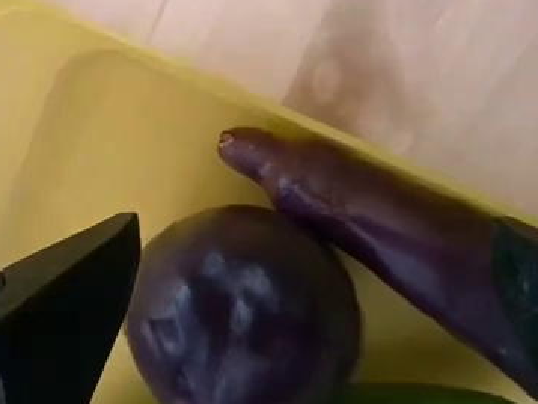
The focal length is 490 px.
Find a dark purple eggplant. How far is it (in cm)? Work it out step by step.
Position in the image: (415, 232)
Edges: (373, 273), (433, 192)
Apparent size = sqrt((433 - 373)^2 + (273 - 192)^2) = 101 px
Physical size: about 2.6 cm
Depth = focal length * physical size / apparent size = 490 * 2.6 / 101 = 12.6 cm
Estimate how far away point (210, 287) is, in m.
0.113
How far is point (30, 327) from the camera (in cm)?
6.9
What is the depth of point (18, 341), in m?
0.066
